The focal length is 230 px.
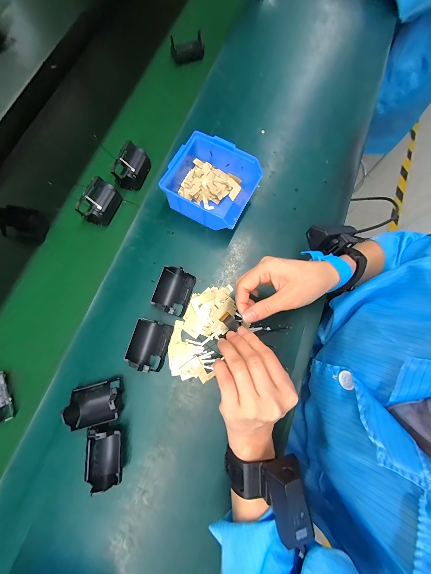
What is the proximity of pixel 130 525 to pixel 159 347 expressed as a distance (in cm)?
23.4

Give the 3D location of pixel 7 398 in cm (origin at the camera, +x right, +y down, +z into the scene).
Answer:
(-31.0, 16.7, 33.7)

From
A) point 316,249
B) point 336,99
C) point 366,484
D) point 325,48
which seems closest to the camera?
point 366,484

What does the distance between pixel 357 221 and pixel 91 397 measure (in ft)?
4.299

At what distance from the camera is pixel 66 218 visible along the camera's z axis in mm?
425

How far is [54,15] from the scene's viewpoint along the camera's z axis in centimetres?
75.7

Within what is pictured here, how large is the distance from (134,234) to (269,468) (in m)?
0.375

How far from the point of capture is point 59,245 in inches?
16.79

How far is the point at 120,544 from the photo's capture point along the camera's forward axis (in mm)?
300

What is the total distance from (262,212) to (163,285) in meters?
0.226

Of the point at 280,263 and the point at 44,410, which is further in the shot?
the point at 44,410

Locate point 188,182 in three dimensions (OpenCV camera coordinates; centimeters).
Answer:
(-4.9, -18.7, 40.5)

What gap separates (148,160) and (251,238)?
0.812 feet

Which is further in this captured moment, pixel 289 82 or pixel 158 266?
pixel 289 82

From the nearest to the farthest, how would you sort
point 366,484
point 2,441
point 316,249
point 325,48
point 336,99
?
point 366,484 < point 316,249 < point 2,441 < point 336,99 < point 325,48

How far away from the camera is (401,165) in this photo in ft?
4.292

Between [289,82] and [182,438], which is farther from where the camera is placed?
[289,82]

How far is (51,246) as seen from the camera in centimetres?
41.9

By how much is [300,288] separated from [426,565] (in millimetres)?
220

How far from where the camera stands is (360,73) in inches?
19.37

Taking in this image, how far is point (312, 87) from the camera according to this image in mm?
485

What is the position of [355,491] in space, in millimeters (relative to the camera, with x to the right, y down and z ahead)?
(132, 193, 212)

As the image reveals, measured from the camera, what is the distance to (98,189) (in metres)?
0.383
